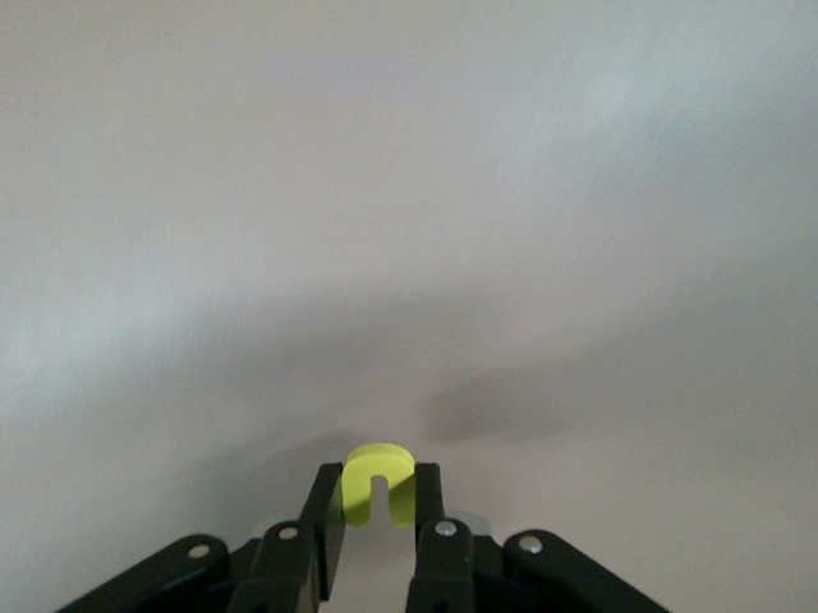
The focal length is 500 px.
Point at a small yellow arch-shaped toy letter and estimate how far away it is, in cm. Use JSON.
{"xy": [387, 460], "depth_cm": 14.3}
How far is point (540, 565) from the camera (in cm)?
10.1
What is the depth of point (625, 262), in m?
0.196
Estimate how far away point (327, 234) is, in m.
0.202
